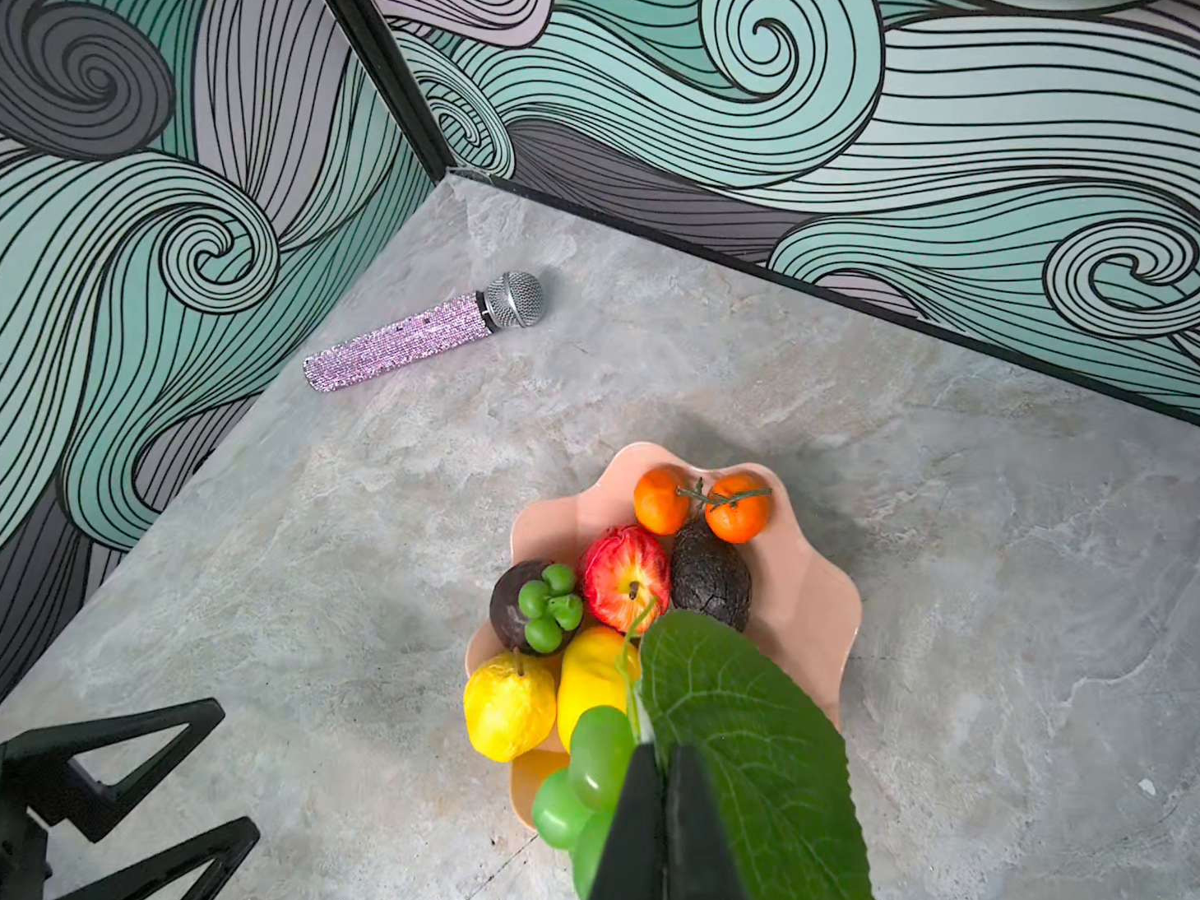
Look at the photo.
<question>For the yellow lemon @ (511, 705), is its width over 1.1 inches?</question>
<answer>yes</answer>
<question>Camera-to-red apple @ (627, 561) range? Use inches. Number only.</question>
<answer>14.4</answer>
